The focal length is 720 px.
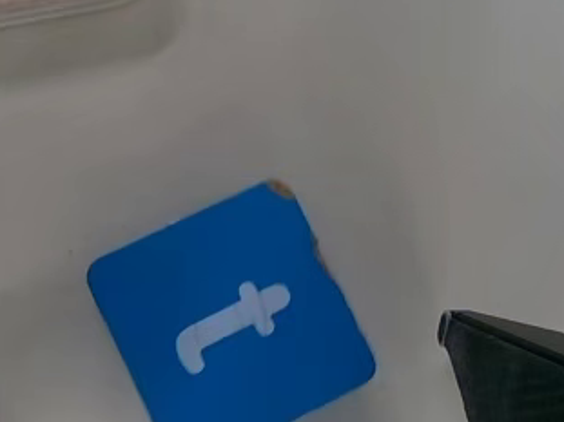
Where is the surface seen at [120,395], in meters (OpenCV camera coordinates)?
(-0.023, 0.027, 0.099)

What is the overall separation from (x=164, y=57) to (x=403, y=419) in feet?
0.211

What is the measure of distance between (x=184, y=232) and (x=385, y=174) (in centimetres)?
3.6

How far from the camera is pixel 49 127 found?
4.07 inches

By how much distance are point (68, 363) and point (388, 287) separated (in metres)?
0.049

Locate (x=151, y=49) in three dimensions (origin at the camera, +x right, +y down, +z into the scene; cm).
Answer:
(-2.0, -2.4, 10.9)

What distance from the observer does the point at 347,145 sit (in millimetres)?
115

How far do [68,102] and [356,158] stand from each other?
0.045 meters

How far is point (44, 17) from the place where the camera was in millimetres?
102

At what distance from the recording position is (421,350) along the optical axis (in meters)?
0.109

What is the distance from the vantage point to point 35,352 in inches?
3.84

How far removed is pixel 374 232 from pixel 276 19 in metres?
0.036

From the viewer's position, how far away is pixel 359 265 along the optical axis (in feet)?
0.365

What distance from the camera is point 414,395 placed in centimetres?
10.7

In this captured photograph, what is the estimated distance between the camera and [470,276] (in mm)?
115

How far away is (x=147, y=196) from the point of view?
106mm

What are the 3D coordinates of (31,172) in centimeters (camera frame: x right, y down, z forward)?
(-3.7, -0.6, 10.2)

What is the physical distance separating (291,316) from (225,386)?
13 mm
